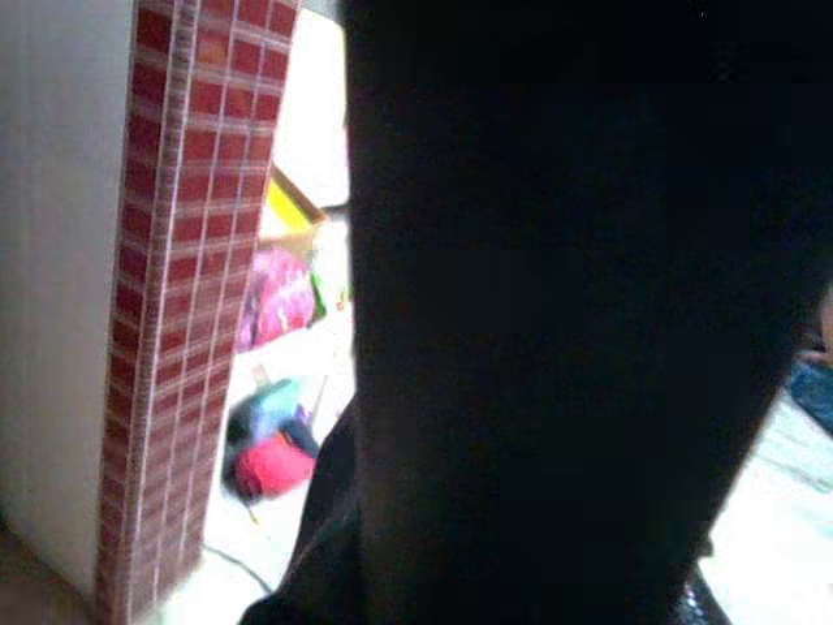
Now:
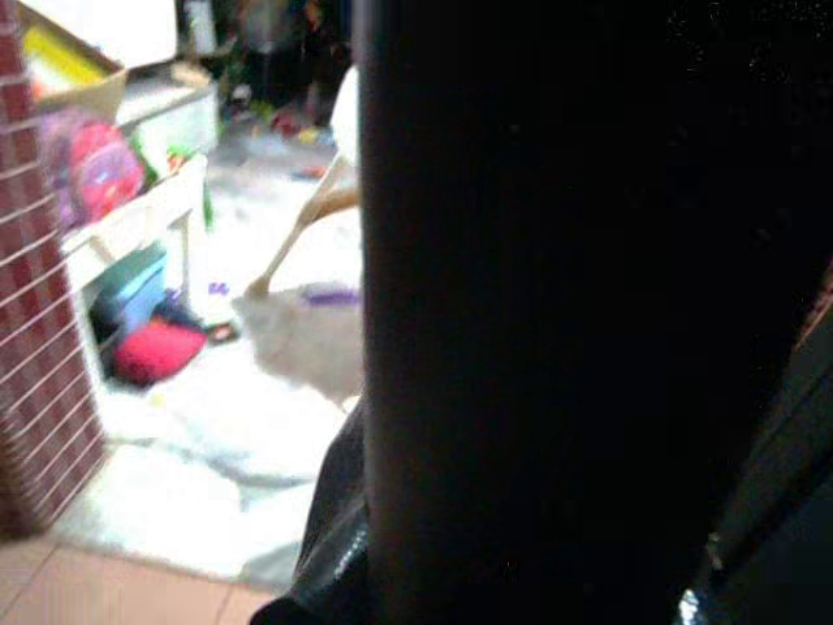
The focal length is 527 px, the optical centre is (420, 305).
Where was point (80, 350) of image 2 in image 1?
[213, 461]
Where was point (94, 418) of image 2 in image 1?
[201, 526]
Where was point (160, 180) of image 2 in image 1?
[326, 316]
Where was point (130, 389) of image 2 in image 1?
[238, 500]
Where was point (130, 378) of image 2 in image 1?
[242, 487]
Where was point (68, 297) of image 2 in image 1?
[221, 413]
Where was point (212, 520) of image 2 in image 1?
out of view
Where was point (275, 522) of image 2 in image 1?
out of view
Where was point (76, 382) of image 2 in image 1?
[199, 489]
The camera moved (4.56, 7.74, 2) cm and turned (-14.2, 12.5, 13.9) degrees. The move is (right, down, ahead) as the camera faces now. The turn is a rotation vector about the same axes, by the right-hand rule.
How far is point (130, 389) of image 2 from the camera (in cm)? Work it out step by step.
Match in image 1: (238, 500)
Lens distortion: small
Corrected for the turn = (238, 500) rotated by (14.2, -12.5, -13.9) degrees = (156, 425)
Parallax in y = 425 - 389 = 36 px
Pixels from centre = 425 - 305 = 120 px
Depth = (focal length * move down - pixels from centre * move ahead) / parallax = (527 * 7.74 - 120 * 2) / 36 = (4078.98 - 240) / 36 = 3838.98 / 36 = 106.6 cm
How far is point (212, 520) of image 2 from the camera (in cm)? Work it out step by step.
Match in image 1: out of view, so can't triangulate
Estimated depth ≈ 88.5 cm
